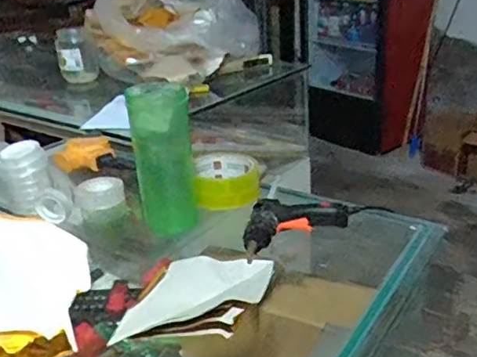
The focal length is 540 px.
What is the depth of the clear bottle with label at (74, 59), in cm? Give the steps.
Opposite edges: (77, 27), (77, 84)
Actual size ≈ 12.5 cm
Size in pixels = 84 − 27 = 57 px
Depth = focal length × actual size / size in pixels = 540 × 12.5 / 57 = 118.4 cm
